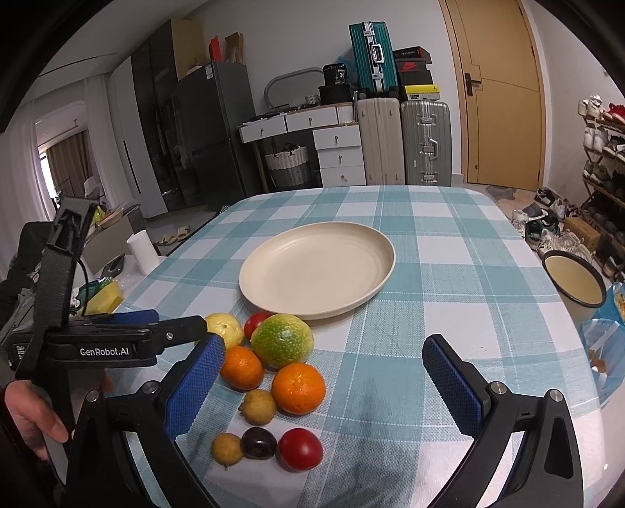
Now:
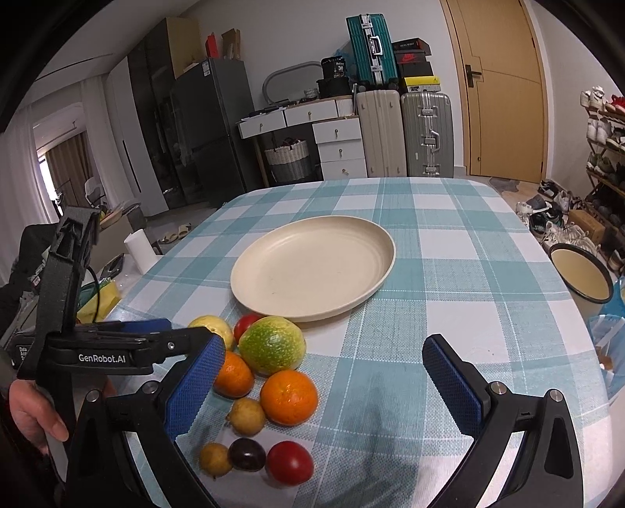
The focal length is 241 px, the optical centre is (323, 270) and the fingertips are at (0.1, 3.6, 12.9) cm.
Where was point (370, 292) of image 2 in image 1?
[372, 294]
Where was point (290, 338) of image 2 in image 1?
[300, 333]
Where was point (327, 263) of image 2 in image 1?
[331, 266]
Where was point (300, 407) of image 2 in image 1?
[310, 397]
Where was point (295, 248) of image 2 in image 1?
[300, 251]
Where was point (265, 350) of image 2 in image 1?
[277, 343]
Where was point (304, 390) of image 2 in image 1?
[314, 380]
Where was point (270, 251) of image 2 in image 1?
[275, 254]
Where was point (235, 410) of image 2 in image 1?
[248, 400]
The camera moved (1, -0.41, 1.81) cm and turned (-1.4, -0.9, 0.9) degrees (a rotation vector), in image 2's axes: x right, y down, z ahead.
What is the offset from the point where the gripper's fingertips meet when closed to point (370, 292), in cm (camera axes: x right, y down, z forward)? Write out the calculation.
In image 1: (372, 294)
Lens distortion: small
With the camera's turn undone = (372, 294) rotated by (1.4, 0.9, -0.9) degrees = (376, 287)
Parallax in x = 376 - 370 = 6 px, too small to triangulate
Estimated depth: about 22.8 cm
Right of the camera = (x - centre x) * depth / focal length = (370 - 323) * 22.8 / 241 = 4.4 cm
Down from the camera = (y - centre y) * depth / focal length = (292 - 270) * 22.8 / 241 = 2.1 cm
From the fingertips = (right, down, depth) - fingertips = (4.4, 2.1, 22.8) - (0.1, 3.6, 12.9) = (4.3, -1.5, 9.9) cm
Would the fingertips close on that exact spot? no
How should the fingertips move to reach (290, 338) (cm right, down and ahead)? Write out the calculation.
In image 1: (300, 333)
Lens distortion: small
With the camera's turn undone = (300, 333) rotated by (1.4, 0.9, -0.9) degrees = (305, 327)
Parallax in x = 305 - 290 = 15 px
Pixels from centre = 305 - 323 = -18 px
Depth = (focal length * move right - pixels from centre * move ahead) / parallax = (241 * 1 - (-18) * 1.81) / 15 = (241 - (-32.58)) / 15 = 273.58 / 15 = 18.2 cm
Right of the camera: about -2.7 cm
Down from the camera: about 5.3 cm
From the fingertips = (right, down, depth) - fingertips = (-2.7, 5.3, 18.2) - (0.1, 3.6, 12.9) = (-2.8, 1.7, 5.3) cm
Would the fingertips close on that exact spot? no
